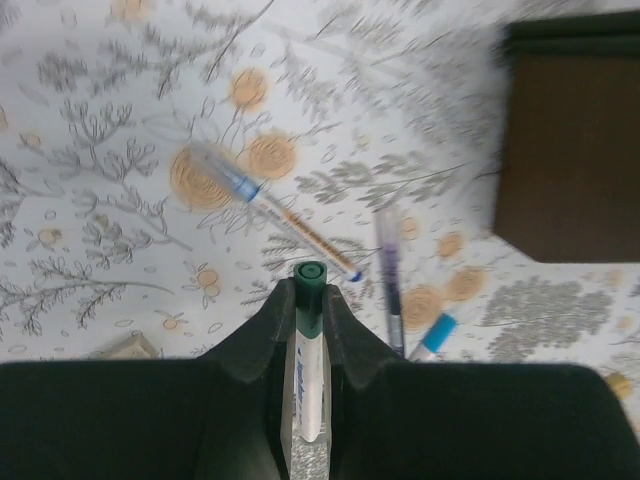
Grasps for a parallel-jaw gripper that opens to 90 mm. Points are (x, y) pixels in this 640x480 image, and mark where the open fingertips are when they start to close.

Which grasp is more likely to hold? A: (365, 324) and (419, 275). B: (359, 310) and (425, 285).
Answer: B

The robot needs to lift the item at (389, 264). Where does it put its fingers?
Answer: [[371, 303], [413, 293]]

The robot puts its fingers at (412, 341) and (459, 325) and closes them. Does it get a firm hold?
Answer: No

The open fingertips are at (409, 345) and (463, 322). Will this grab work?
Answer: No

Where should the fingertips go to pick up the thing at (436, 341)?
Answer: [[412, 327], [459, 340]]

